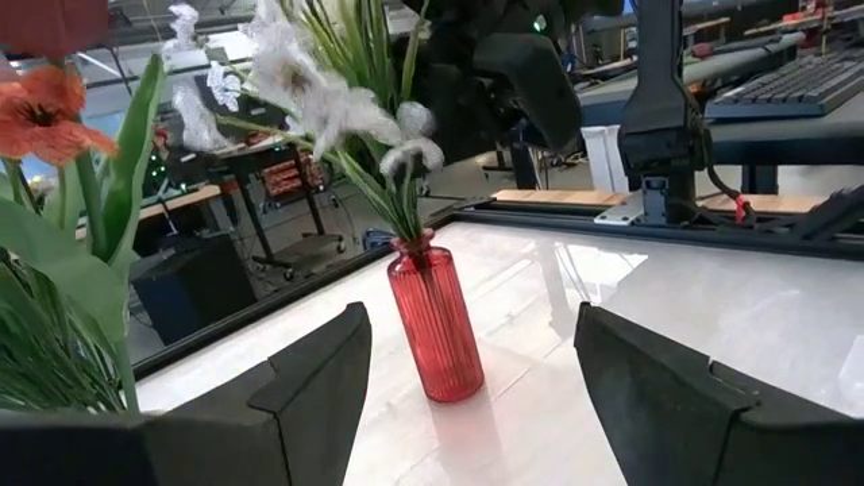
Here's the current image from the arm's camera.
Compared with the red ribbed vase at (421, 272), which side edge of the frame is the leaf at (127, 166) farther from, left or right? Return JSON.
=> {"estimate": "right"}
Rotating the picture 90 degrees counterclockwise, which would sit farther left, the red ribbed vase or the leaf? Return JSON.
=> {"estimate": "the leaf"}
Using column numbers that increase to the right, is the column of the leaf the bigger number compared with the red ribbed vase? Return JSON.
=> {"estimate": "no"}
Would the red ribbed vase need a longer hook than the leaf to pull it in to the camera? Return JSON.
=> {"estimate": "yes"}
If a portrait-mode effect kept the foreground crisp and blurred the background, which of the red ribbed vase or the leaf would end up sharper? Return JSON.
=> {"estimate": "the leaf"}
